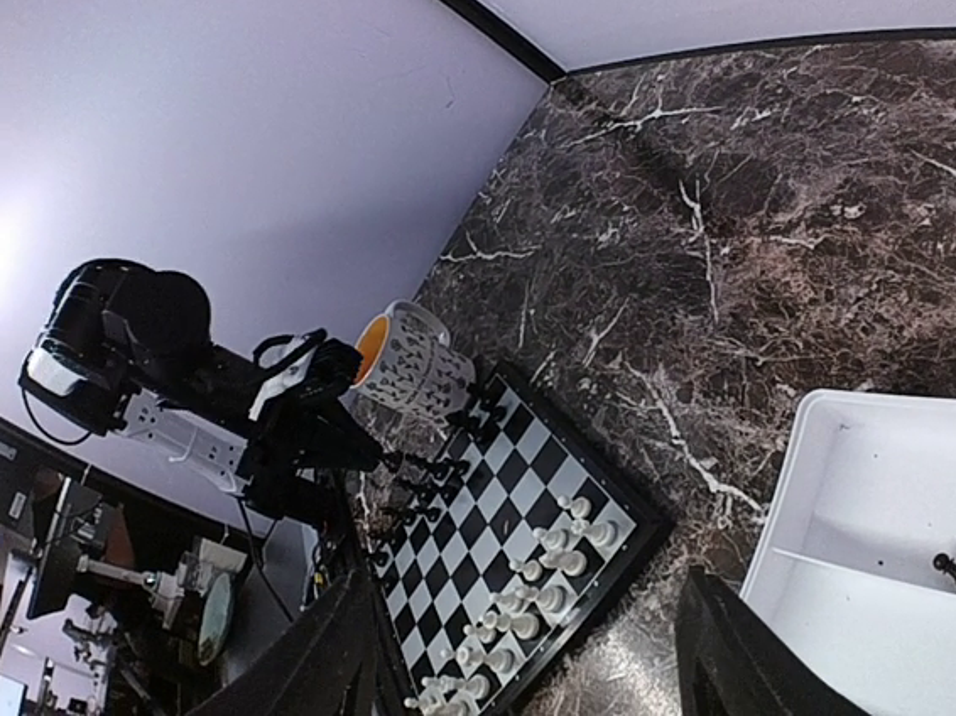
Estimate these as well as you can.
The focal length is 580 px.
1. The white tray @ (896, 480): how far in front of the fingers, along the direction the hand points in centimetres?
12.1 cm
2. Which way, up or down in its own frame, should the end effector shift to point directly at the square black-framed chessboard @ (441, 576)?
down
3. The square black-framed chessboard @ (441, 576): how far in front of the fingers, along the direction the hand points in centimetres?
26.6 cm
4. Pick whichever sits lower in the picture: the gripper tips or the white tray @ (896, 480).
the gripper tips
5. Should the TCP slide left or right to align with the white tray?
right
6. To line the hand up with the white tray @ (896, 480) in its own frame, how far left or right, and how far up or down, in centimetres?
18.7 cm to the right, 9.4 cm down
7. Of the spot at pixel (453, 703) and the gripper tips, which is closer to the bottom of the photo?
the spot at pixel (453, 703)
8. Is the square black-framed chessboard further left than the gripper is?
yep
